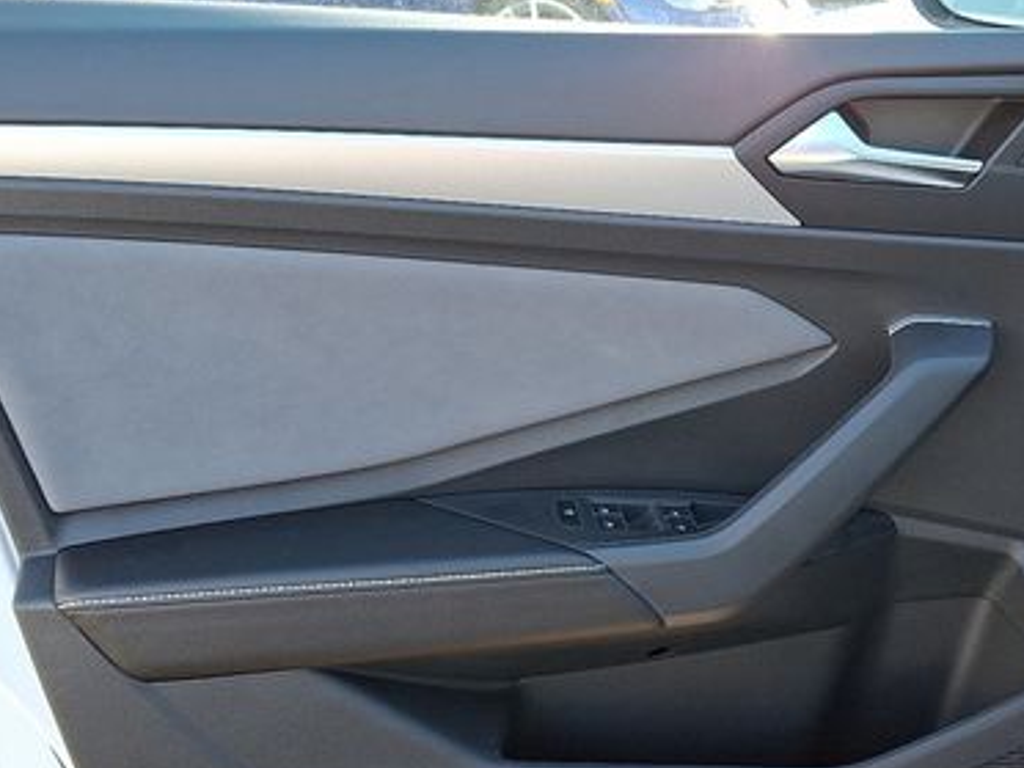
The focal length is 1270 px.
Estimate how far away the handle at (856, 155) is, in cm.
73.5
